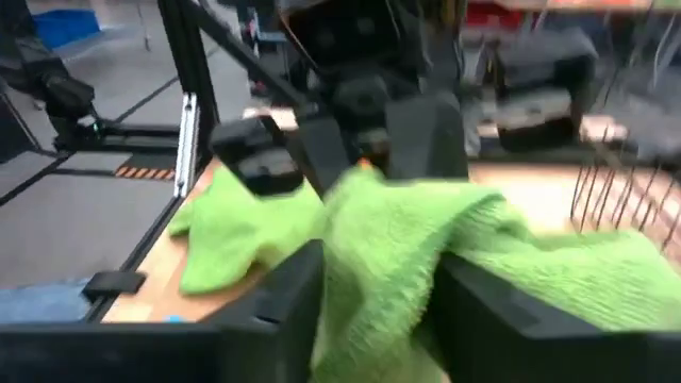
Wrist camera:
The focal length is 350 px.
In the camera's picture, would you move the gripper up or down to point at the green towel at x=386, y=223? up
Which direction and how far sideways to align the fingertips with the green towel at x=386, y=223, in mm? right 1
